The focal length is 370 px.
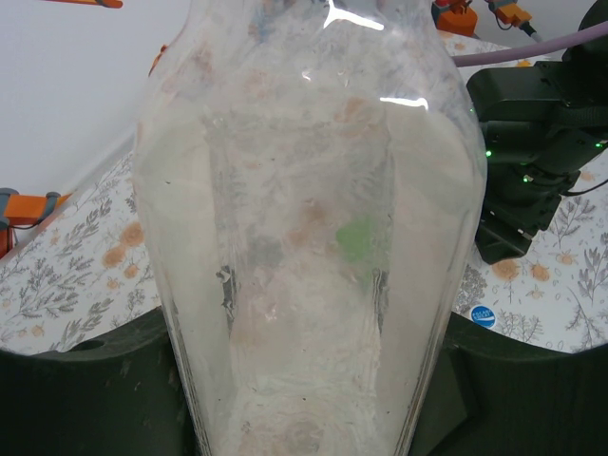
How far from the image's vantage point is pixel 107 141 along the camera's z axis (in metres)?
0.614

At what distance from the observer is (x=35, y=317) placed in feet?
1.514

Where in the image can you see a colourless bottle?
(305,209)

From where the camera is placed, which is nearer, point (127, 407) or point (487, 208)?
point (127, 407)

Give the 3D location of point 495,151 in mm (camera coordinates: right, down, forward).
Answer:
(144, -57, 274)

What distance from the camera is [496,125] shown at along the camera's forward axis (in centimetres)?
26.5

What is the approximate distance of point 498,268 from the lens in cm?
43.8

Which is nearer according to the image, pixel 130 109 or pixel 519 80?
pixel 519 80

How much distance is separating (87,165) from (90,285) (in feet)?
0.744

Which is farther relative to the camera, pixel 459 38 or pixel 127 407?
pixel 459 38

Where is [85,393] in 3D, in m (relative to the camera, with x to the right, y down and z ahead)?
(-0.031, 0.024, 0.053)

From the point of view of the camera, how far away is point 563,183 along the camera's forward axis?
33.1cm

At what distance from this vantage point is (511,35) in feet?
2.291

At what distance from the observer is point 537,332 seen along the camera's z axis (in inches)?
15.61

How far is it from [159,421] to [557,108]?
11.66 inches

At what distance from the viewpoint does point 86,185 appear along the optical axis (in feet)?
1.902

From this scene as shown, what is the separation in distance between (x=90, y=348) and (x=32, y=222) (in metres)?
0.607

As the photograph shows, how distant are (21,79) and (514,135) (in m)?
0.566
